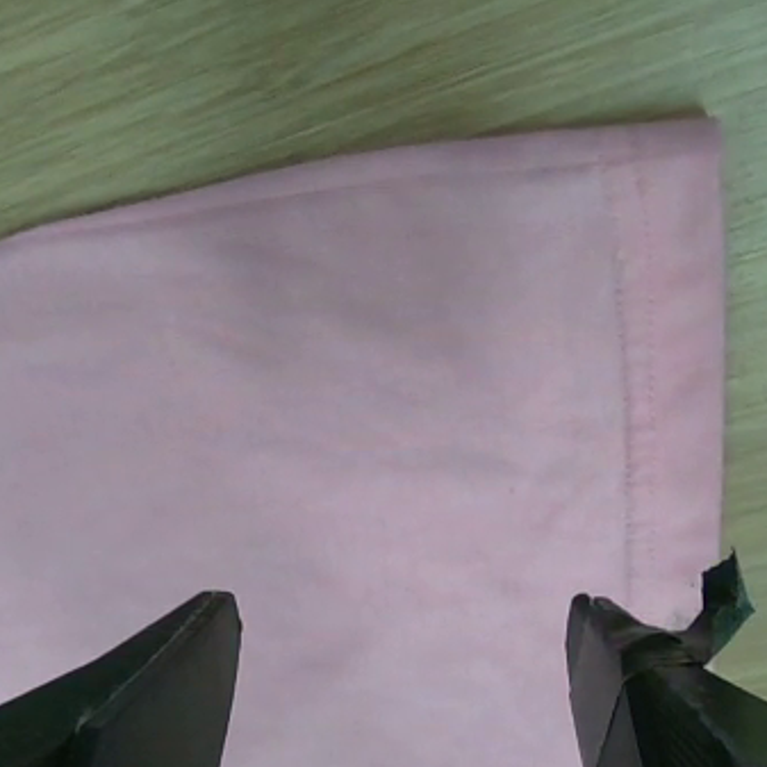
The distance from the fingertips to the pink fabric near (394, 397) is 3 in.
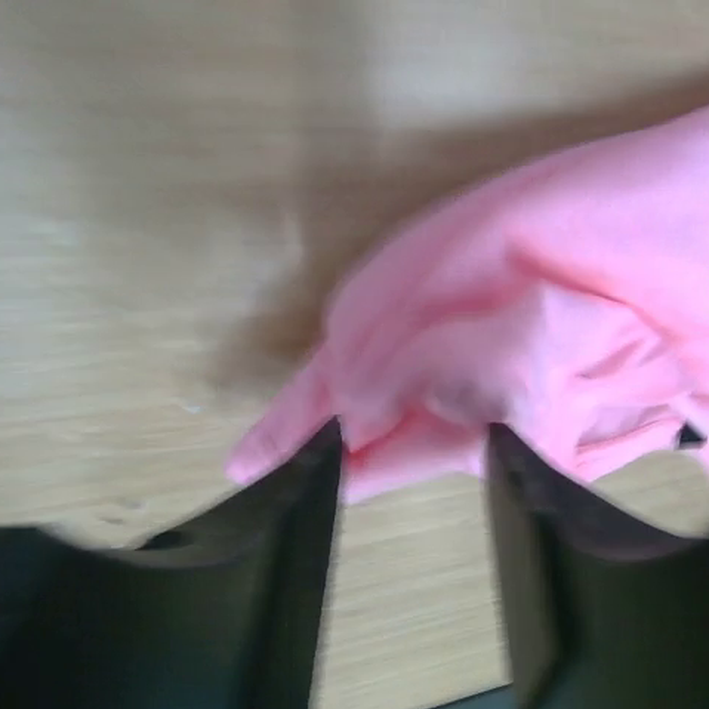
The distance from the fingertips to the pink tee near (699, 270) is 5 in.
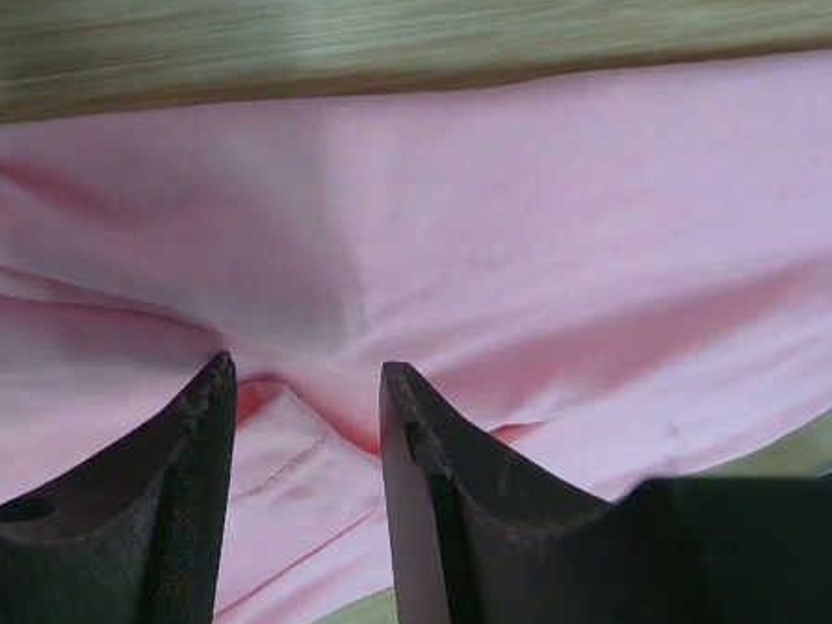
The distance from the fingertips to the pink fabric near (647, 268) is 4 in.
